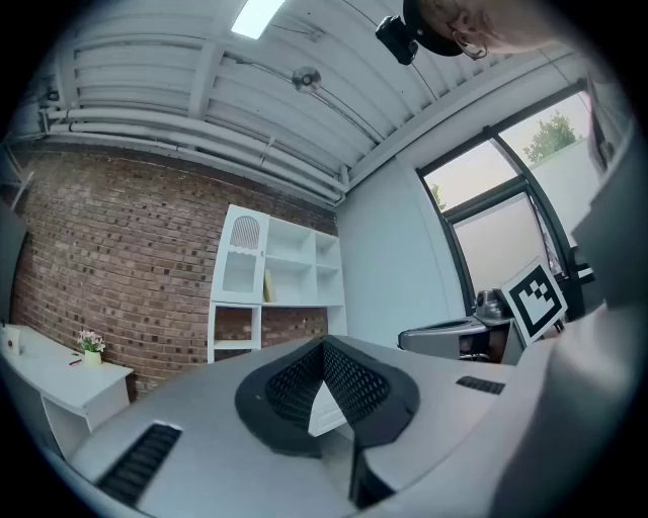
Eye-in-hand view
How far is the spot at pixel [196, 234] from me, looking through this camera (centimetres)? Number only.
102.0
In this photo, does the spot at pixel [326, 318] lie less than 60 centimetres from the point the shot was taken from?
nope
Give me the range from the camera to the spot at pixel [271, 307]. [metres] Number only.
1.236
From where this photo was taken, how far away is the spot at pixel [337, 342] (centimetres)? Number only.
9.6
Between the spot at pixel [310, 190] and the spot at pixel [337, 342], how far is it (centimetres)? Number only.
187.4
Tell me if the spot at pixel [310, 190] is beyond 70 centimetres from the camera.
yep
